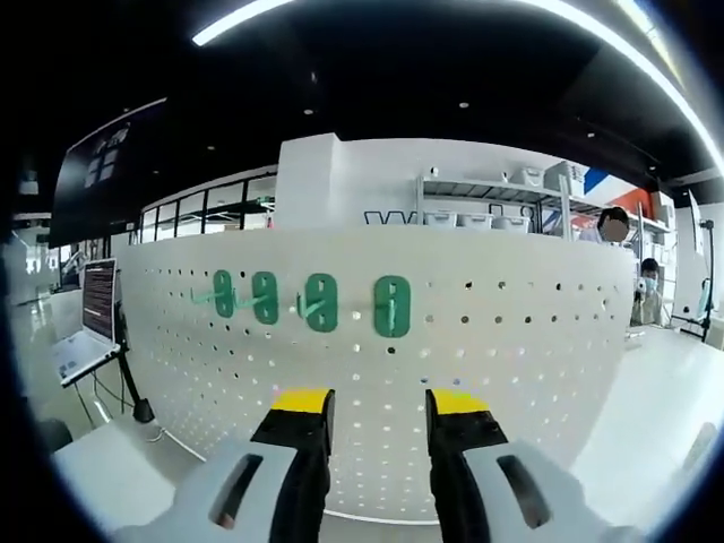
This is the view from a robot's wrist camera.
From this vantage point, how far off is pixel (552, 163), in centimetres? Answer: 223.4 centimetres
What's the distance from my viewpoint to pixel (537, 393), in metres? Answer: 0.154 metres
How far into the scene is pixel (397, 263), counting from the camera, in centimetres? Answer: 16.2 centimetres
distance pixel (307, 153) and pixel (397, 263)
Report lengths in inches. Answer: 113.4 inches
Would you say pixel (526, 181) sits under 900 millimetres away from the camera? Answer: nope
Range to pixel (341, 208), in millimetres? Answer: 2678 millimetres
